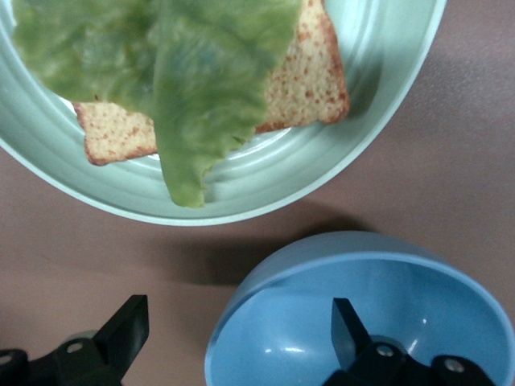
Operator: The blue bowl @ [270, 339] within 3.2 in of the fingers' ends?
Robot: Yes
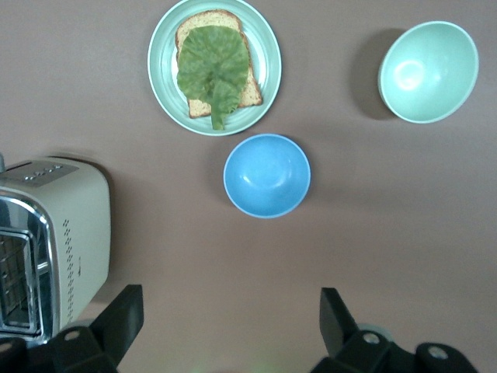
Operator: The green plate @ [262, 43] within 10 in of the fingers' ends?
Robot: No
